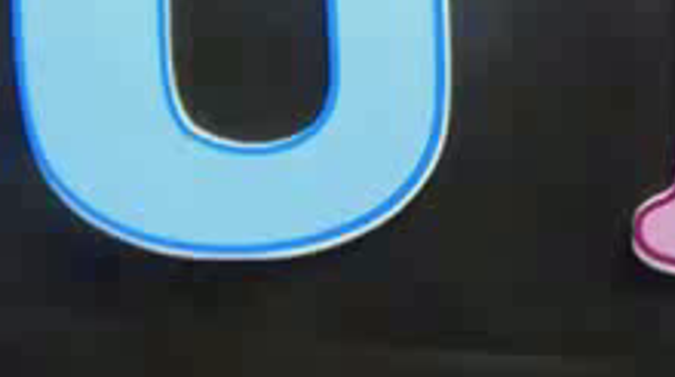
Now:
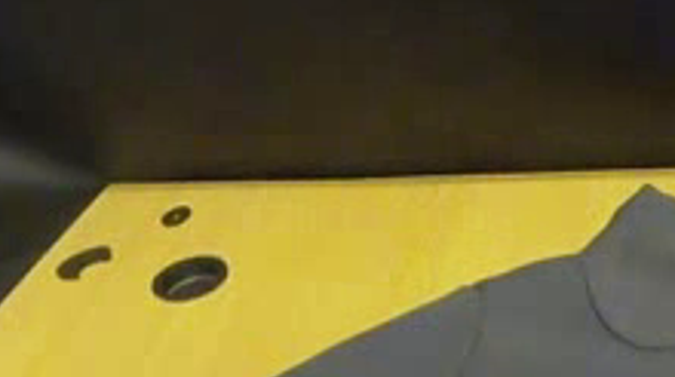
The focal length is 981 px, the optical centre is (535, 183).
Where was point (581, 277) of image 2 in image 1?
out of view
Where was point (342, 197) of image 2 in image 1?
out of view
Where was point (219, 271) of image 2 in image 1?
out of view
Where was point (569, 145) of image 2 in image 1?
out of view
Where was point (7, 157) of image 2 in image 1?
out of view
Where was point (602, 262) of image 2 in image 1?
out of view
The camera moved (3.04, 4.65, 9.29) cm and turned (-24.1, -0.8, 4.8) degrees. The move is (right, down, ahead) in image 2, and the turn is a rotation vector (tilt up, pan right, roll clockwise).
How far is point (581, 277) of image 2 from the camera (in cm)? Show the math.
Same point in image 1: out of view, so can't triangulate
Estimated depth ≈ 57.1 cm
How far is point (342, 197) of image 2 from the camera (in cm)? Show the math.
Same point in image 1: out of view, so can't triangulate
Estimated depth ≈ 70.2 cm
